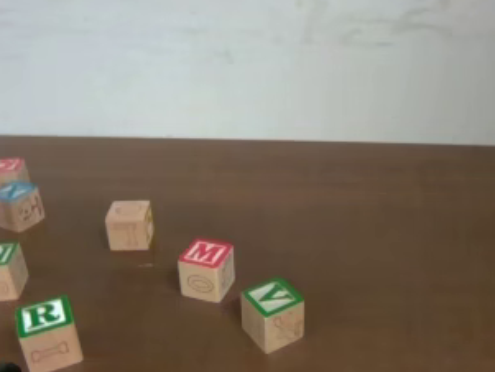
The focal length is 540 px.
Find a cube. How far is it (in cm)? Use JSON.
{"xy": [48, 334], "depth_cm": 31.1}
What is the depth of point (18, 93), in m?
0.612
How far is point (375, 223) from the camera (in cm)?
47.1
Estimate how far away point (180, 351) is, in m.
0.336
